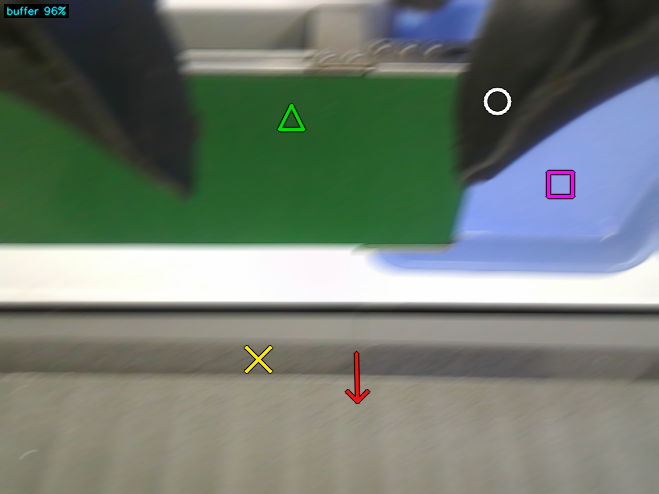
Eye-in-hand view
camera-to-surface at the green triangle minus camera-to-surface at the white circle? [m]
0.225 meters
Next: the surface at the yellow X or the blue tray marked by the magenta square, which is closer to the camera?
The blue tray marked by the magenta square
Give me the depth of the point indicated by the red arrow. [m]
0.580 meters
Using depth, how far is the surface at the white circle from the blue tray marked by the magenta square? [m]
0.394 meters
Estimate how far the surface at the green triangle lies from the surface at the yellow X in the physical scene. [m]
0.308 meters
